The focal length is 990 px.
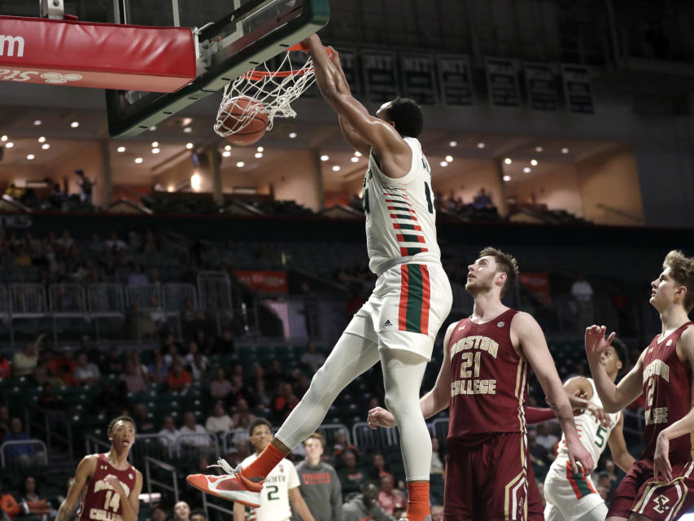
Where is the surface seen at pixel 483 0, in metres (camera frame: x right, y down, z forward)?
(4.29, -8.16, 31.04)

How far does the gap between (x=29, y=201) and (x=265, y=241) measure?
6.38 m

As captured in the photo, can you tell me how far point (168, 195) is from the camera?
2953 cm

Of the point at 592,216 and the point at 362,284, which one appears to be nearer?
the point at 362,284

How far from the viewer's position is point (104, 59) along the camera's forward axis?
628 centimetres

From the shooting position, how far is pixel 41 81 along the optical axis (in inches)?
256

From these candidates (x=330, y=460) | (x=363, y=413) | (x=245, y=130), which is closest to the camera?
(x=245, y=130)

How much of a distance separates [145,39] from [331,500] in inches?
230

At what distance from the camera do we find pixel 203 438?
50.8 ft

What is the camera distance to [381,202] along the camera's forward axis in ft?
17.9

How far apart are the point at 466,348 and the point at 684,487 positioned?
4.57 feet

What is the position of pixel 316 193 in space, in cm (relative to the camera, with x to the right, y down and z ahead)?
(-95, -212, 3121)

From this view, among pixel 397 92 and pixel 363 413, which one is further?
pixel 397 92

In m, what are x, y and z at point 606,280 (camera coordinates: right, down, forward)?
(8.08, 0.62, 30.84)

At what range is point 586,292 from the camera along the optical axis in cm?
2715

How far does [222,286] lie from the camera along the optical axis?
22788mm

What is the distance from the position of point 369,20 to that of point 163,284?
1149cm

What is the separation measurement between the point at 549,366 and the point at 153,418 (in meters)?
12.1

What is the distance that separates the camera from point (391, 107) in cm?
563

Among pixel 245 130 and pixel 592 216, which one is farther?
pixel 592 216

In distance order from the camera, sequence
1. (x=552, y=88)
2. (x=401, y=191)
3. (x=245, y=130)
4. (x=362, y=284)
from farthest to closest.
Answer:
(x=552, y=88)
(x=362, y=284)
(x=245, y=130)
(x=401, y=191)

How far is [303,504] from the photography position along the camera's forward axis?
9387mm

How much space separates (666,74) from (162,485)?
78.0 feet
